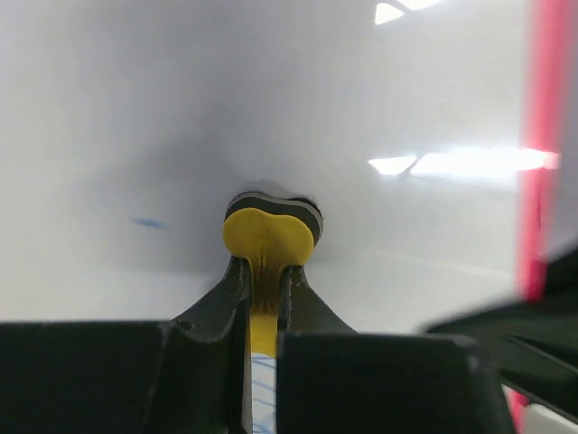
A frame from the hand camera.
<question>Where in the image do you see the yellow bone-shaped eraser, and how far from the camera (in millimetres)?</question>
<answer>(268, 240), 125 mm</answer>
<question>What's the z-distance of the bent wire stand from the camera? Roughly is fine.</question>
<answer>not in this picture</answer>
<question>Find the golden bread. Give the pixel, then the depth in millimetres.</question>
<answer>no golden bread in view</answer>
